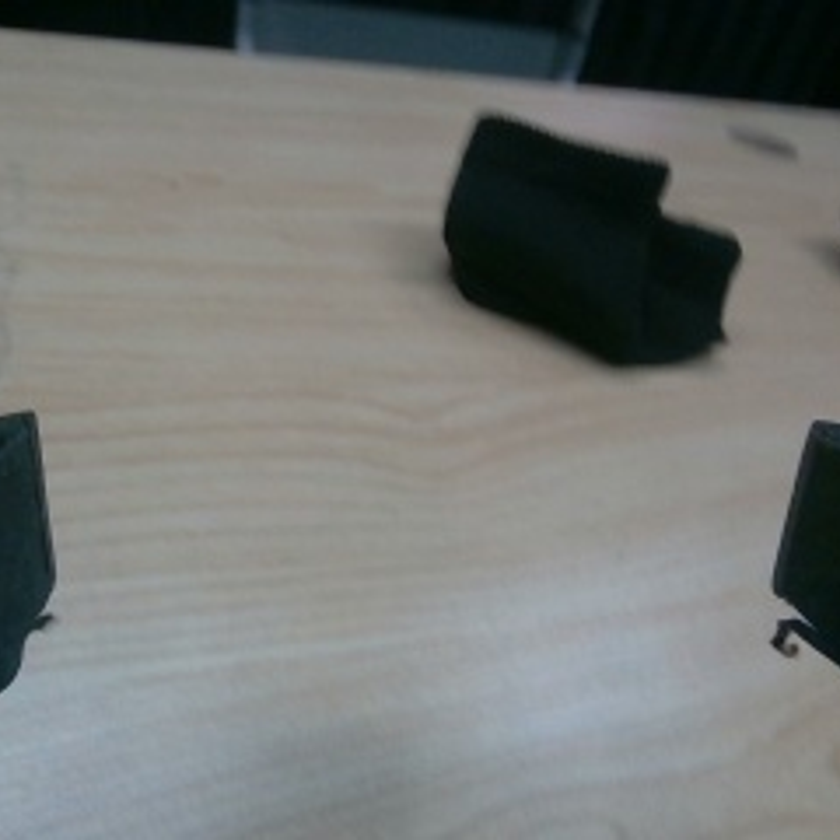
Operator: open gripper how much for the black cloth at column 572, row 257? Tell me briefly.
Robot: I'd put it at 0.064 meters.
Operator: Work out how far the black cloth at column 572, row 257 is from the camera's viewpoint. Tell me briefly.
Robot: It's roughly 0.257 meters from the lens.
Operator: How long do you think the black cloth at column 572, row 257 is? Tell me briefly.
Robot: Roughly 0.105 meters.
